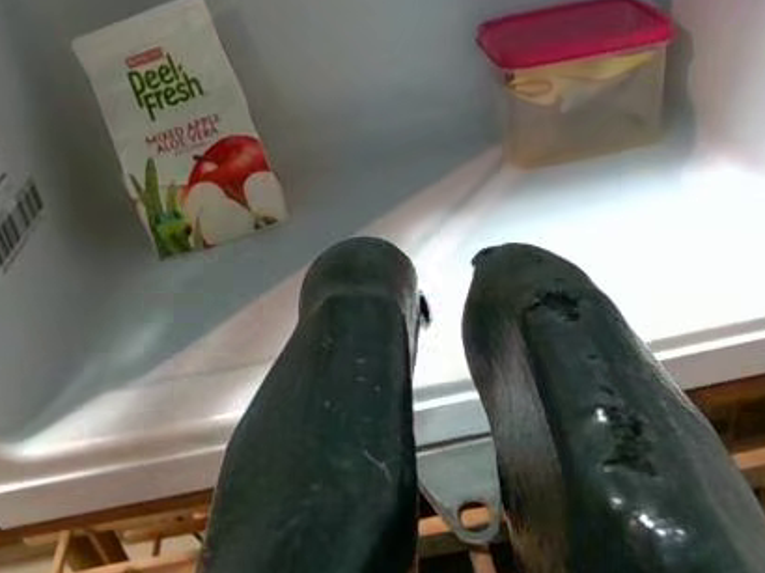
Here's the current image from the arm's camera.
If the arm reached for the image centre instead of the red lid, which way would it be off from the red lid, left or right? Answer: left
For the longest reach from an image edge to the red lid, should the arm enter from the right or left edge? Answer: left
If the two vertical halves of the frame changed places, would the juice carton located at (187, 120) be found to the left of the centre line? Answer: no
